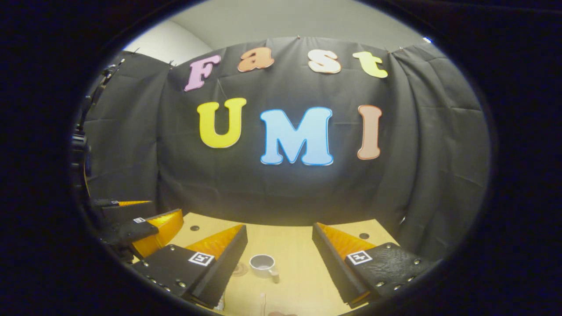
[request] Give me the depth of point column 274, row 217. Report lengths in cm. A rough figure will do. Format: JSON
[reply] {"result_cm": 74}
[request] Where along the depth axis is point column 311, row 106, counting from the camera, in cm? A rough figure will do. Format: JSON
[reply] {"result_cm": 66}
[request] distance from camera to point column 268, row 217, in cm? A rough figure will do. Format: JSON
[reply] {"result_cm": 75}
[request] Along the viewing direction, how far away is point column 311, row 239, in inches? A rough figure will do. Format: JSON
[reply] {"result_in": 21}
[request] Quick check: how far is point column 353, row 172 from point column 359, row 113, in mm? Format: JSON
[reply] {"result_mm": 358}
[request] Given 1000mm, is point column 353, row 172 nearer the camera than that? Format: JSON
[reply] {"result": true}
